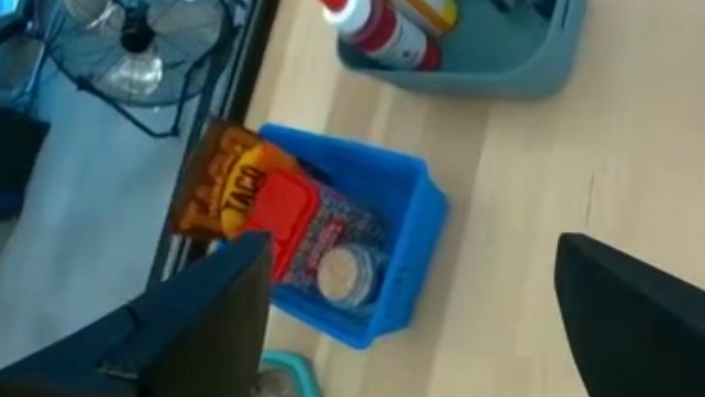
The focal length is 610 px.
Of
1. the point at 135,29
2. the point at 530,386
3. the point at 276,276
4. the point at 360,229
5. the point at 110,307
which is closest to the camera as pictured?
the point at 530,386

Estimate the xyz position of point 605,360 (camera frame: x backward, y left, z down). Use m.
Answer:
(-0.090, -0.037, 0.023)

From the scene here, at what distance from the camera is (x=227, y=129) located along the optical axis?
0.381 m

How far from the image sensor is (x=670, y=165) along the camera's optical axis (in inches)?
12.76

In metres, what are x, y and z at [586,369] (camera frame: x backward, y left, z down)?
(-0.097, -0.036, 0.026)

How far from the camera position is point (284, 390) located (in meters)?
0.419

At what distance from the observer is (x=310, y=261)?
0.380 meters

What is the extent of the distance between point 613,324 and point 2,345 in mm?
2833

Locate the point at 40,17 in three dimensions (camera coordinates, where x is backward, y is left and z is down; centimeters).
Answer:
(-181.9, 95.0, -55.0)

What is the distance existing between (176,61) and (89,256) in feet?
2.824

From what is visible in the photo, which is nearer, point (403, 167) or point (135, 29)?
point (403, 167)

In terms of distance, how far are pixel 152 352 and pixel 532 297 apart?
318 millimetres

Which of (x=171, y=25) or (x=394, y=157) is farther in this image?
(x=171, y=25)

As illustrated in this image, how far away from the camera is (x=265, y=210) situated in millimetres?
382

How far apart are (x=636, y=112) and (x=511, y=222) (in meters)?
0.095

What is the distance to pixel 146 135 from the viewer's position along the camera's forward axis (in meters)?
2.217

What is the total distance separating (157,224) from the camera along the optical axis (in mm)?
2043

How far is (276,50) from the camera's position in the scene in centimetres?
54.7

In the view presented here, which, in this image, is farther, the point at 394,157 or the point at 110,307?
the point at 110,307

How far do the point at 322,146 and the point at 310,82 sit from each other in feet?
0.391

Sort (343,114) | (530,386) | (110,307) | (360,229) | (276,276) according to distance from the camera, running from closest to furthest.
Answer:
(530,386)
(276,276)
(360,229)
(343,114)
(110,307)

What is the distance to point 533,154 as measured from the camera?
1.225ft

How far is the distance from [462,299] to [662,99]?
16.4 centimetres
